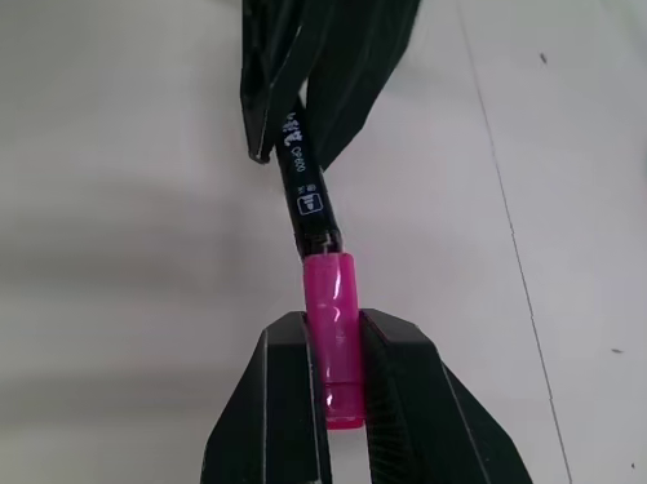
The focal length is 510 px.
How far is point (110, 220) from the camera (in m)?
0.164
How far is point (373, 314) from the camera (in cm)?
9.3
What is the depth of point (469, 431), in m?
0.065
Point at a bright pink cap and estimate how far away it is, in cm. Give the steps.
Position in the image: (331, 294)
Endpoints: (327, 255), (343, 427)
Size in pixels = sqrt((343 - 327)^2 + (427 - 255)^2) = 173 px
Actual size: about 3.3 cm
Depth = focal length * actual size / size in pixels = 510 * 3.3 / 173 = 9.7 cm
